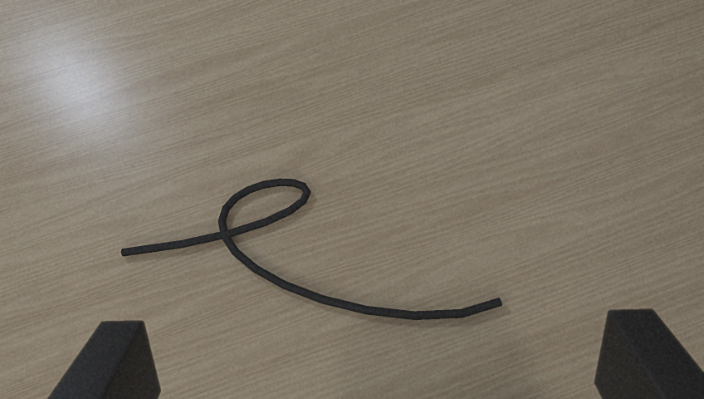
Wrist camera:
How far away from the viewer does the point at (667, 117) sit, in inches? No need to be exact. It's roughly 12 in from the lens.
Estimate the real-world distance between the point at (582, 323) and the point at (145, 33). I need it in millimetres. 307 mm
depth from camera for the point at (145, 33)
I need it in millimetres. About 370 mm from the camera.
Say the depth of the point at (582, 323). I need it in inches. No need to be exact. Estimated at 10 in.
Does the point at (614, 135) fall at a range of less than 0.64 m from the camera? yes
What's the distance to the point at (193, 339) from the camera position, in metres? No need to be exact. Its depth is about 0.28 m.
